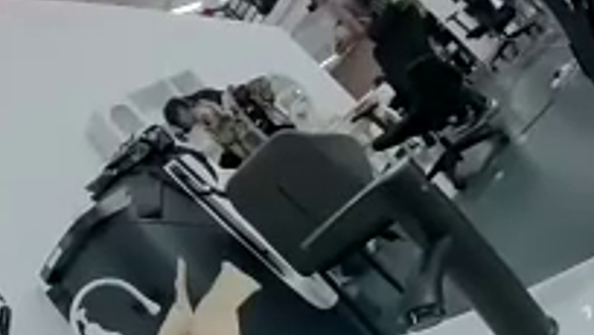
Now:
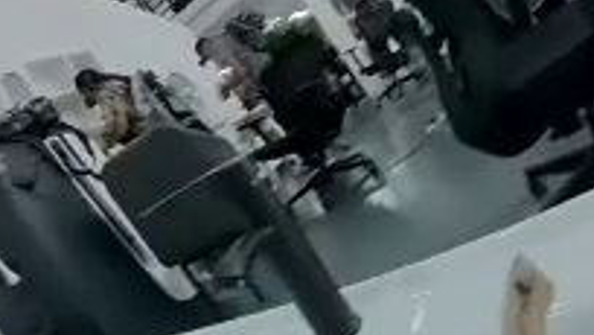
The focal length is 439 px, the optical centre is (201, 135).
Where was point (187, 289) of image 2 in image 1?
[329, 296]
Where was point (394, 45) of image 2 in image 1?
[497, 0]
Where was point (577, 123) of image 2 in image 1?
out of view
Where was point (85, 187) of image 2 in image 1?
[212, 207]
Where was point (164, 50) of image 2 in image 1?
[262, 55]
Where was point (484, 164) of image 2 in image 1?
out of view
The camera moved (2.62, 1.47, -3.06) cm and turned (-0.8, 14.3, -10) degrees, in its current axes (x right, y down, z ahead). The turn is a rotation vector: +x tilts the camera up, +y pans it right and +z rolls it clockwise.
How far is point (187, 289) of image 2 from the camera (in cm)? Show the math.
Match in image 1: (329, 296)
Lens distortion: too large to triangulate
Depth ≈ 147.3 cm
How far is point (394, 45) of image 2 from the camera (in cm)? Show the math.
Match in image 1: (497, 0)
Lens distortion: too large to triangulate
Depth ≈ 409.1 cm
